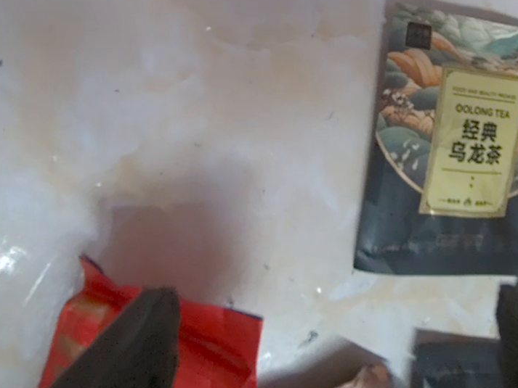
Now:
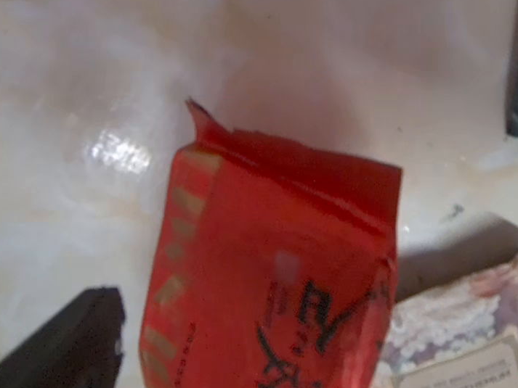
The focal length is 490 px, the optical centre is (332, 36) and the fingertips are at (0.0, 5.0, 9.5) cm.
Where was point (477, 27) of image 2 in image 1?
[333, 181]
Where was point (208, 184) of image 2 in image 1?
[94, 333]
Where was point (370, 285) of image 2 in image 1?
out of view
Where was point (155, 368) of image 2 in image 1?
out of view
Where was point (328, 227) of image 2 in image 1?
[200, 368]
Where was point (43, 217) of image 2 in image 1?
out of view
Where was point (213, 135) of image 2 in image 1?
[101, 286]
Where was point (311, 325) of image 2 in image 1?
out of view
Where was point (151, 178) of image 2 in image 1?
[35, 324]
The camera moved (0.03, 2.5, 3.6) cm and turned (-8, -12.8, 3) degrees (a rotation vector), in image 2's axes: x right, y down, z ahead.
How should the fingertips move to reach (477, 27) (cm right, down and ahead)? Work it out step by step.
Match in image 1: (333, 181)
Lens distortion: small, but non-square pixels can throw off triangulation
Depth by eye ≈ 13.4 cm
Right of the camera = (x − centre x) × depth / focal length = (477 − 332) × 13.4 / 490 = 4.0 cm
Down from the camera = (y − centre y) × depth / focal length = (27 − 36) × 13.4 / 490 = -0.2 cm
Offset = (right, down, depth) − fingertips = (4.0, -0.2, 13.4) − (0.0, 5.0, 9.5) = (4.0, -5.2, 3.9) cm
Between the fingers? no
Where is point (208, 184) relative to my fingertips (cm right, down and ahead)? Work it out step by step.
Match in image 1: (94, 333)
Lens distortion: small, but non-square pixels can throw off triangulation
Depth by eye ≈ 11.4 cm
Right of the camera ≈ -2.9 cm
Down from the camera ≈ 3.2 cm
Offset = (right, down, depth) − fingertips = (-2.9, 3.2, 11.4) − (0.0, 5.0, 9.5) = (-2.9, -1.8, 1.9) cm
Between the fingers? no
